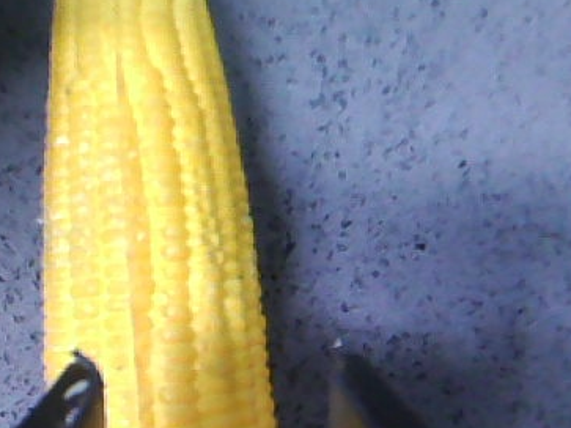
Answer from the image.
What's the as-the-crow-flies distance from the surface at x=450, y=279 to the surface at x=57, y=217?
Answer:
I get 10.5 cm.
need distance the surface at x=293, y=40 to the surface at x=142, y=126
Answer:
The distance is about 7.2 cm.
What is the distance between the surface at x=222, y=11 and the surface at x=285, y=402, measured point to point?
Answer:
It comes to 11.2 cm.
